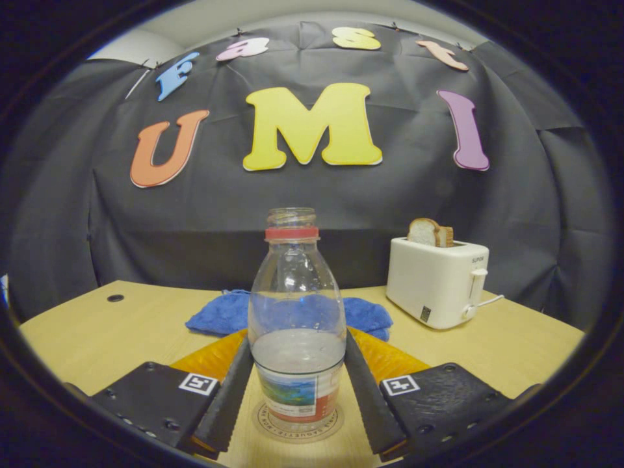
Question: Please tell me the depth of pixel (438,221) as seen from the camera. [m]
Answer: The camera is 0.495 m from pixel (438,221).

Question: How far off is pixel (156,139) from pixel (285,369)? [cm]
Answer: Roughly 85.9 cm in a straight line.

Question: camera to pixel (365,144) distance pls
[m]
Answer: Close to 0.480 m.

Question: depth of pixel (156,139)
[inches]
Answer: Estimated at 21.0 in.

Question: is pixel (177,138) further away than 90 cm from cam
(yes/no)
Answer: No

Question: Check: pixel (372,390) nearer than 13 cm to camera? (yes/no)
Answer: Yes

